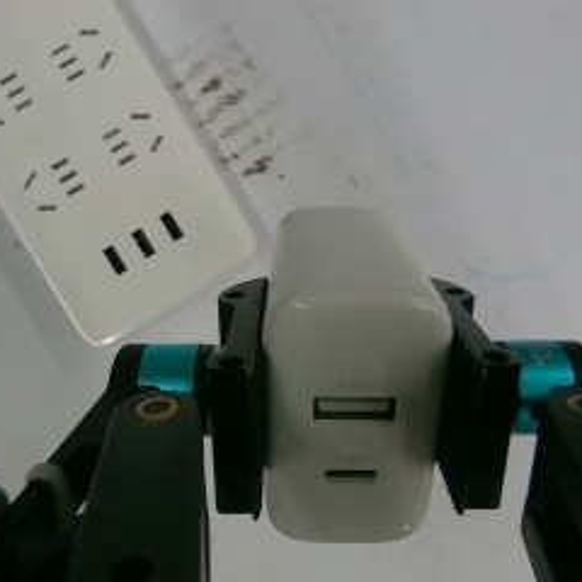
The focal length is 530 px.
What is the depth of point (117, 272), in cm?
22.4
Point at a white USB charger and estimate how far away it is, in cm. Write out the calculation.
Location: (357, 389)
Edges: (271, 367), (442, 388)
Apparent size = sqrt((442 - 271)^2 + (388 - 367)^2) = 172 px
Physical size ≈ 2.9 cm
Depth = focal length * physical size / apparent size = 530 * 2.9 / 172 = 8.9 cm
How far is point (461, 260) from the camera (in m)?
0.264
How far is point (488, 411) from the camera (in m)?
0.079
